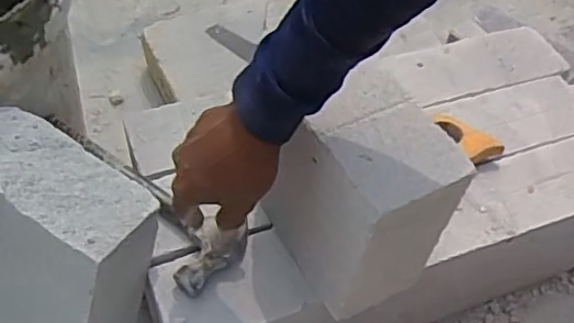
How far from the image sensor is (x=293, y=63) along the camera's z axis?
1.343 ft

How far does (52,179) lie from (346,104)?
0.278 meters

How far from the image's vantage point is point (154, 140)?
72.5 centimetres

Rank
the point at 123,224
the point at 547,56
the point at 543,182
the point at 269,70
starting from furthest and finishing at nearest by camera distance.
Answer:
the point at 547,56 → the point at 543,182 → the point at 123,224 → the point at 269,70

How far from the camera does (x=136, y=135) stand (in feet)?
2.374

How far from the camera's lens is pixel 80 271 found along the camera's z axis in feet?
1.754

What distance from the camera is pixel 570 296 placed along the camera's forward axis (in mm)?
860

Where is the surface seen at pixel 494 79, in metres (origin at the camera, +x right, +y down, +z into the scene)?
(0.273, -0.108, 0.837)

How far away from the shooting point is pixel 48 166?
585mm

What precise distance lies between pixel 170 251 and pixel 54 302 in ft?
0.415

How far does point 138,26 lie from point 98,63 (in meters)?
0.116

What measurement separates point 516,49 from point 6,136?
25.86 inches

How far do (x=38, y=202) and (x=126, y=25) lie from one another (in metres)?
0.624

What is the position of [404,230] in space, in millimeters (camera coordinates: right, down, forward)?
(95, 55, 508)

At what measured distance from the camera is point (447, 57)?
85.6 centimetres

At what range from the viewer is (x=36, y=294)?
56.7 centimetres

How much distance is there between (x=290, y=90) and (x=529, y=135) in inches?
18.09

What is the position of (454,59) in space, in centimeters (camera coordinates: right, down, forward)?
(22.6, -13.7, 85.6)

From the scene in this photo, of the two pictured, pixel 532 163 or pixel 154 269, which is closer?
pixel 154 269

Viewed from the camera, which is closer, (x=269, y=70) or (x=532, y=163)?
(x=269, y=70)

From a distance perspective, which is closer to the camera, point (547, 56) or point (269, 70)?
point (269, 70)

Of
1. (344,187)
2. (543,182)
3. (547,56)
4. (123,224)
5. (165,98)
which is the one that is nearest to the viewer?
(344,187)

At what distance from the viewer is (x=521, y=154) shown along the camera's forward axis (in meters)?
0.759
